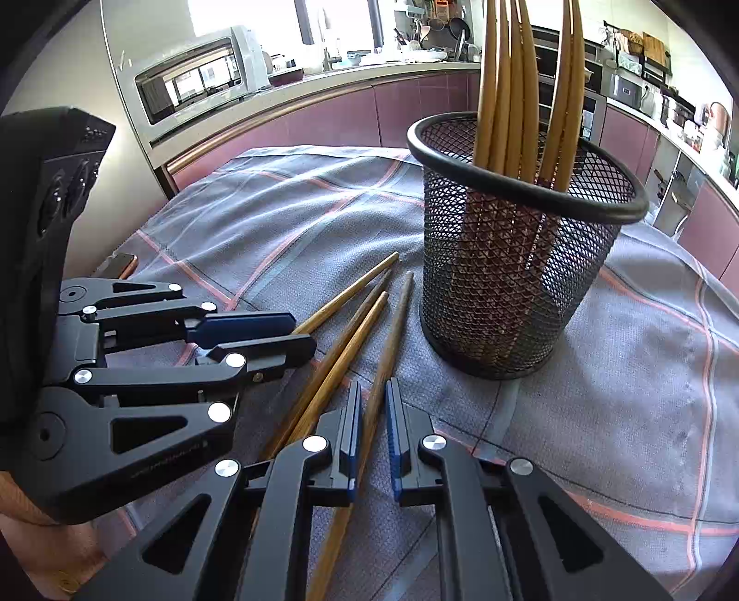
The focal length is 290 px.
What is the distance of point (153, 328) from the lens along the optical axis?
0.334ft

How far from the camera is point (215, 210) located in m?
0.26

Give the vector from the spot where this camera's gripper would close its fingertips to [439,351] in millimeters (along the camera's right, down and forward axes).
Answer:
(33, -21, 7)

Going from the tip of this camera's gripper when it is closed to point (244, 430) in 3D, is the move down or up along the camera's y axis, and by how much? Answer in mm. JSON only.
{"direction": "down", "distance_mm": 19}

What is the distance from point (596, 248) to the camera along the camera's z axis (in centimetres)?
6.6

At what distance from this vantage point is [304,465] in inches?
2.69

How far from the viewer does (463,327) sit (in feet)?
0.38

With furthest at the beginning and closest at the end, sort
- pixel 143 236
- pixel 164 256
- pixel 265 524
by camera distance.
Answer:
pixel 143 236, pixel 164 256, pixel 265 524

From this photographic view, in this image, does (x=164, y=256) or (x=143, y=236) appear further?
(x=143, y=236)

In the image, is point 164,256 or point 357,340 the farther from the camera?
point 164,256

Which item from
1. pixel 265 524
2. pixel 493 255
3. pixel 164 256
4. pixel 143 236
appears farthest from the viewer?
pixel 143 236

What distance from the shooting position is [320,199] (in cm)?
23.5

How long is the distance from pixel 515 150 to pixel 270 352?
141 millimetres

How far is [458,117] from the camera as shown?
0.10 m

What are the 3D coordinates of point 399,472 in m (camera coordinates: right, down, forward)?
(0.008, 0.043, 0.072)

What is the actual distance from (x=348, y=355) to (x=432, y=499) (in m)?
0.09

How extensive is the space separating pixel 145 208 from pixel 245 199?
266 millimetres

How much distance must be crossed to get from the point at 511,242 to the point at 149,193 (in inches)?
20.65

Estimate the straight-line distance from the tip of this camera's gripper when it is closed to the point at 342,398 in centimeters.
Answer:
1.5

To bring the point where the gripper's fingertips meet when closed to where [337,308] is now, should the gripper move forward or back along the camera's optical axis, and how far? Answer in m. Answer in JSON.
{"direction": "forward", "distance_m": 0.033}

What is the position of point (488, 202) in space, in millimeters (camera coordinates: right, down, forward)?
(32, -32, 68)

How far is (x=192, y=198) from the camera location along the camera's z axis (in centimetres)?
29.8

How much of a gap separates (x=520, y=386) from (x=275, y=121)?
739 millimetres

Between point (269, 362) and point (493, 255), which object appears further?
point (269, 362)

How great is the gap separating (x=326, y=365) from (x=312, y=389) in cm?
1.4

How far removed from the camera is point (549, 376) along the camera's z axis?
0.12 m

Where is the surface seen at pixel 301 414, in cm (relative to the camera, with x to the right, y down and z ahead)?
(-3.3, 4.5, 12.7)
